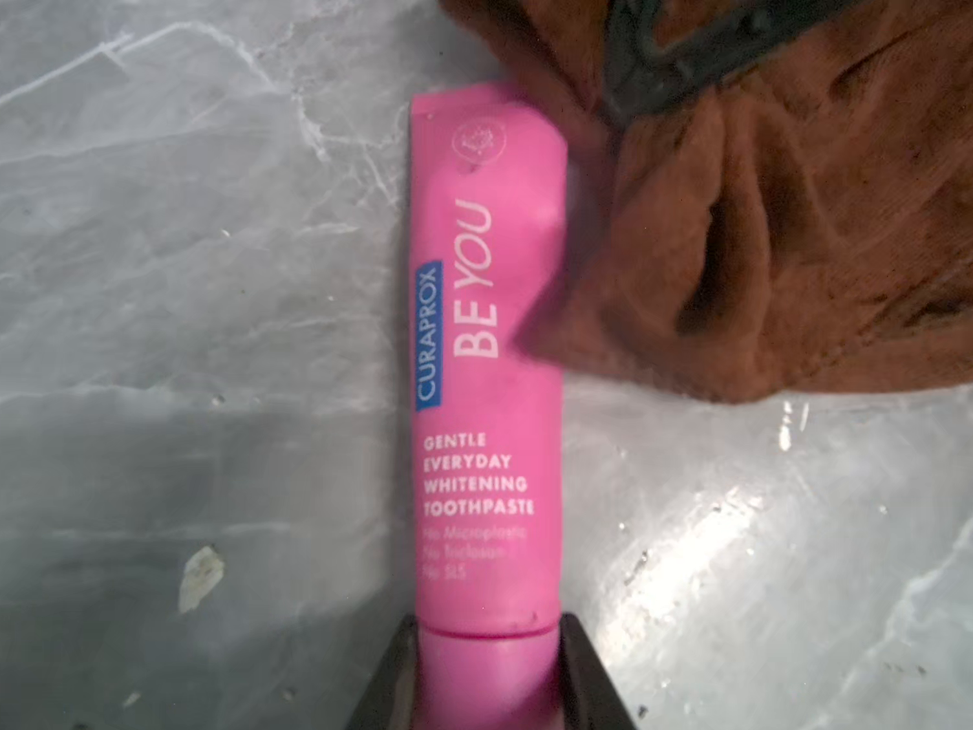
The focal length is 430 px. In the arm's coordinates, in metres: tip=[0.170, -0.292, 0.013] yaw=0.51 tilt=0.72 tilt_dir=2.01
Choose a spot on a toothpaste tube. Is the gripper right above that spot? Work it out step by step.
Toothpaste tube: pixel (487, 416)
Where the gripper would land: (502, 634)
Error right in the picture ≈ -0.004 m
Error up in the picture ≈ 0.041 m
Picture right, in the arm's axes = (cos(yaw), sin(yaw)) = (cos(0.51), sin(0.51)) = (0.873, 0.488)
Picture up, in the arm's axes = (-sin(yaw), cos(yaw)) = (-0.488, 0.873)
Move = error right × picture right + error up × picture up = -0.004 × (0.873, 0.488) + 0.041 × (-0.488, 0.873) = (-0.024, 0.034) m
Goal = tip + move = (0.170, -0.292) + (-0.024, 0.034) = (0.146, -0.258) m
Length of the move = √((-0.024)² + 0.034²) = 0.042 m
Lined up (within 0.02 m)? 0.042 ≥ 0.02, so no
